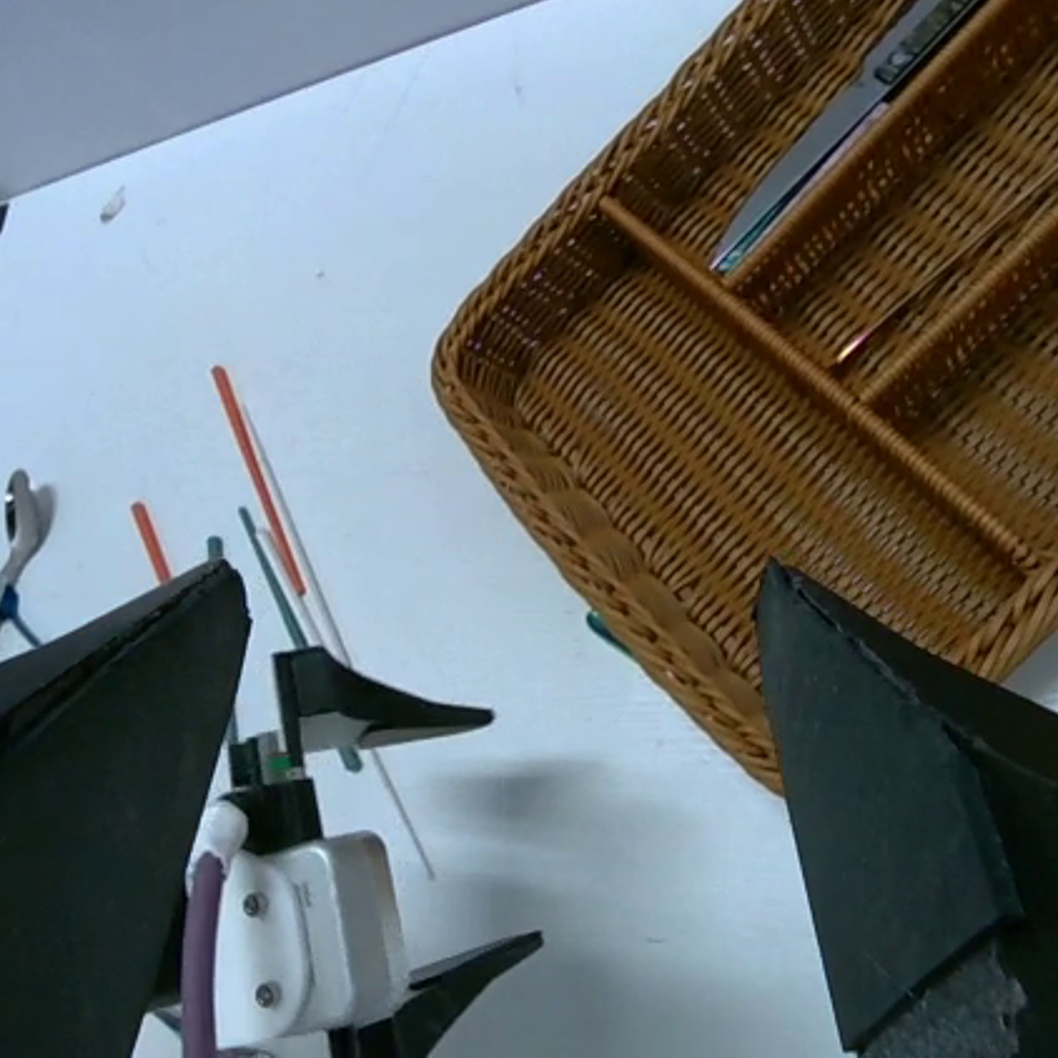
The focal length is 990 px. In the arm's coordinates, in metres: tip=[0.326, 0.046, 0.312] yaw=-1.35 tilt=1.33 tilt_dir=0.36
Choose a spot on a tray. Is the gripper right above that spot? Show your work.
Tray: at (655, 407)
Going straight down, the gripper lands at: (883, 779)
Gap right in the picture ≈ -0.087 m
Gap up in the picture ≈ 0.182 m
Picture right, in the arm's axes = (cos(yaw), sin(yaw)) = (cos(-1.35), sin(-1.35)) = (0.219, -0.976)
Picture up, in the arm's axes = (-sin(yaw), cos(yaw)) = (0.976, 0.219)
Move = gap right * picture right + gap up * picture up = -0.087 * (0.219, -0.976) + 0.182 * (0.976, 0.219) = (0.159, 0.125) m
Target = tip + move = (0.326, 0.046) + (0.159, 0.125) = (0.485, 0.171) m
Length of the move = sqrt(0.159^2 + 0.125^2) = 0.202 m
Lined up (within 0.02 m)? 0.202 >= 0.02, so no
